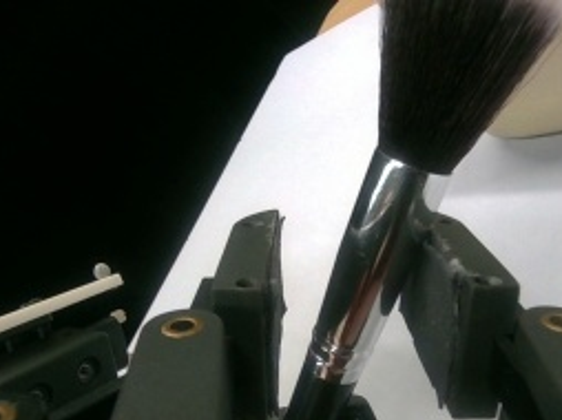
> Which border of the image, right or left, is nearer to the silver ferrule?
right
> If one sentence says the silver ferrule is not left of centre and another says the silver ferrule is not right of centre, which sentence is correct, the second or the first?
the first
